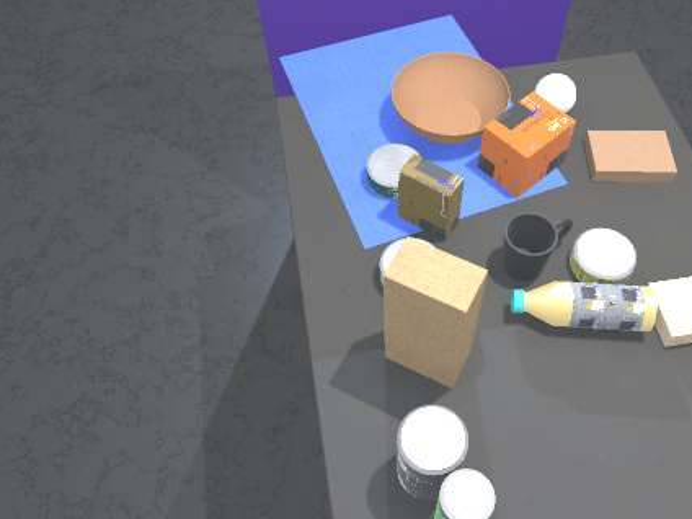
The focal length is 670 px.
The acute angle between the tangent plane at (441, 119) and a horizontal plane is 0°.
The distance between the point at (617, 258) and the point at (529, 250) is 0.120 m.
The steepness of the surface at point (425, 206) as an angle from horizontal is 90°.
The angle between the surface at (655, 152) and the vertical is 90°.
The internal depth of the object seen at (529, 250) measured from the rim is 0.071 m.
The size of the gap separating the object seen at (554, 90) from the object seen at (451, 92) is 0.053 m.
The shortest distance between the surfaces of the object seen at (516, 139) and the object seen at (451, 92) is 0.009 m.
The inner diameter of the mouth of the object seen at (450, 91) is 0.180 m.
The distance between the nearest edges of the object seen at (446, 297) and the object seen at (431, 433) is 0.066 m.
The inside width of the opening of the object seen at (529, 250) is 0.063 m.
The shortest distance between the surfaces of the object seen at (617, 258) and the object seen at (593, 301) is 0.011 m.
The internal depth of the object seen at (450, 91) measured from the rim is 0.057 m.
